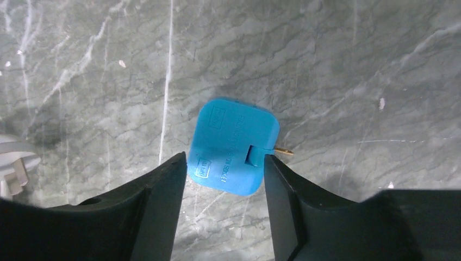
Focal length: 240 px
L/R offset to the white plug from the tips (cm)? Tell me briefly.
About 13.7 cm left, I think.
